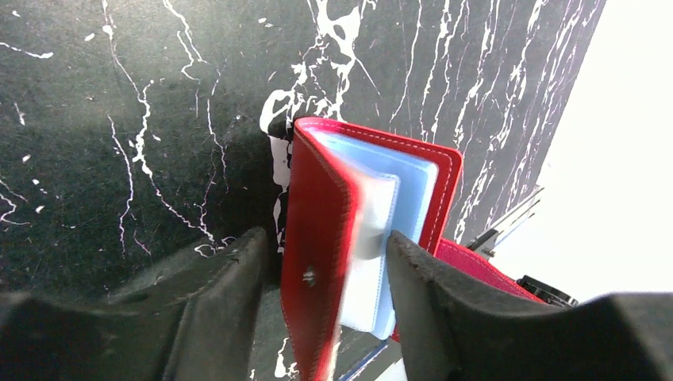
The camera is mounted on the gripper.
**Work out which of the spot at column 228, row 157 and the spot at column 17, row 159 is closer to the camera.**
spot at column 17, row 159

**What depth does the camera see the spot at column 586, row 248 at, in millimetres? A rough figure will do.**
586

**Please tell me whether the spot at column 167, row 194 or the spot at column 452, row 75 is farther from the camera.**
spot at column 452, row 75

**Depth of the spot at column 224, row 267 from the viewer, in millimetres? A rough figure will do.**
96

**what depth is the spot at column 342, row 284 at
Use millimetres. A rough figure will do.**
114

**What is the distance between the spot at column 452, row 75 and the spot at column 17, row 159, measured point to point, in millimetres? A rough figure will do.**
247

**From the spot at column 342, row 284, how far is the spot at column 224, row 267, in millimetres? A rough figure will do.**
39

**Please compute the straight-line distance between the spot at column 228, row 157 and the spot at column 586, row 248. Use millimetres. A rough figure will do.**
664

